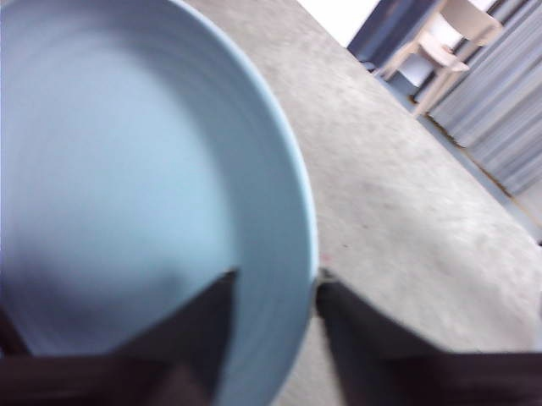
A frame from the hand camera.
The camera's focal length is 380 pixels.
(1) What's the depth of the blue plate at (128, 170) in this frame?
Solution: The camera is 17.0 cm from the blue plate at (128, 170).
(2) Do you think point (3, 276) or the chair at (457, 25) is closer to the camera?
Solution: Point (3, 276), by the look of it.
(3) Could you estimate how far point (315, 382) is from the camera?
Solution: 29.1 cm or so.
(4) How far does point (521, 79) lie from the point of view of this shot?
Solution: Depth: 260.1 cm.
